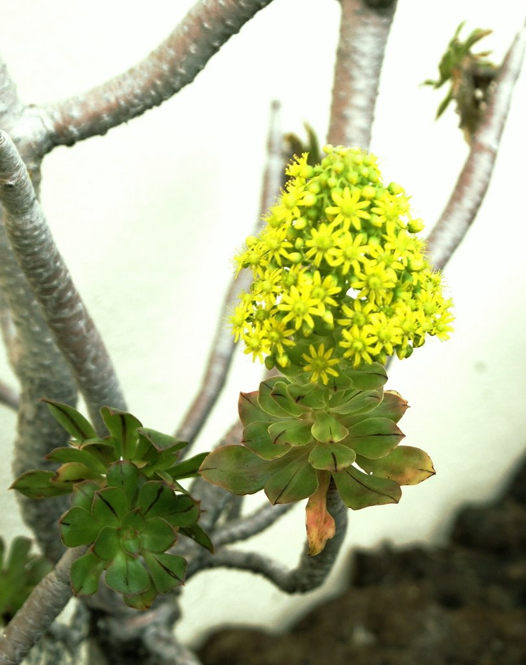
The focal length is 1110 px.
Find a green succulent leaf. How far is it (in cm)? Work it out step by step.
Pixel: (400, 465)
Edge pixels: (358, 464), (432, 466)
Size in pixels = sqrt((432 - 358)^2 + (466 - 464)^2) = 74 px
True size ≈ 4.2 cm
Depth = focal length * true size / size in pixels = 1110 * 4.2 / 74 = 63.0 cm
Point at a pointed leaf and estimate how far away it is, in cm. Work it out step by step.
Pixel: (319, 517)
Edge pixels: (315, 555), (322, 472)
Size in pixels = sqrt((322 - 315)^2 + (555 - 472)^2) = 83 px
True size ≈ 4.6 cm
Depth = focal length * true size / size in pixels = 1110 * 4.6 / 83 = 61.5 cm
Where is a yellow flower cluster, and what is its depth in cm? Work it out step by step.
Pixel: (338, 273)
Edge pixels: (319, 380), (360, 150)
Size in pixels = sqrt((360 - 319)^2 + (380 - 150)^2) = 234 px
True size ≈ 12.0 cm
Depth = focal length * true size / size in pixels = 1110 * 12.0 / 234 = 56.9 cm
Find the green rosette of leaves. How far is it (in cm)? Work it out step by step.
Pixel: (321, 447)
Edge pixels: (205, 459), (425, 452)
Size in pixels = sqrt((425 - 205)^2 + (459 - 452)^2) = 220 px
True size ≈ 12.2 cm
Depth = focal length * true size / size in pixels = 1110 * 12.2 / 220 = 61.6 cm
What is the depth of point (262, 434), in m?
0.614
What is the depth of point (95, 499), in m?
0.635
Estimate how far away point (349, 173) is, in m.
0.570
